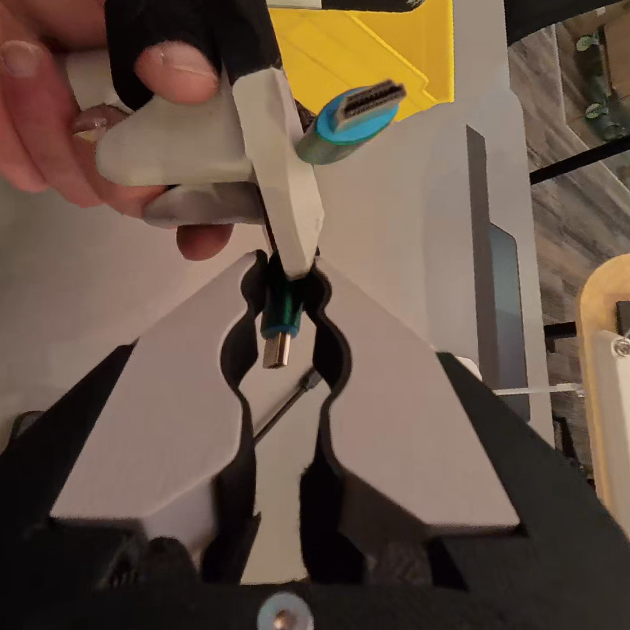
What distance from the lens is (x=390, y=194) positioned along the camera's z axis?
0.49 m

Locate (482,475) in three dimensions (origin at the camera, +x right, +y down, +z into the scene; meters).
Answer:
(0.025, 0.024, 0.073)

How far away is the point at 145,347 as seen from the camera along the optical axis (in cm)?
9.2

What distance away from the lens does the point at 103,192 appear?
0.539 ft

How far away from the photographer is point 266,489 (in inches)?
12.85

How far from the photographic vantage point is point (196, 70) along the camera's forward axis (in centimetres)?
12.2

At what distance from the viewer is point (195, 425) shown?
0.251 feet

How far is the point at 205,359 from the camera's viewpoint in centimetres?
9.0

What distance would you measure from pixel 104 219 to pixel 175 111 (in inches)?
6.78

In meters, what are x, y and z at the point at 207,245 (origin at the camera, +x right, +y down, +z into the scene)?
(-0.042, -0.027, 0.172)

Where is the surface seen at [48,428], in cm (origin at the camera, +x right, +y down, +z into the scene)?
(-4.5, 1.9, 7.4)

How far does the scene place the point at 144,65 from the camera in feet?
0.40

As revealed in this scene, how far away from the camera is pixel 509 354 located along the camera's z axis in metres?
0.61

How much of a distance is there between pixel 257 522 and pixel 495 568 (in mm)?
281
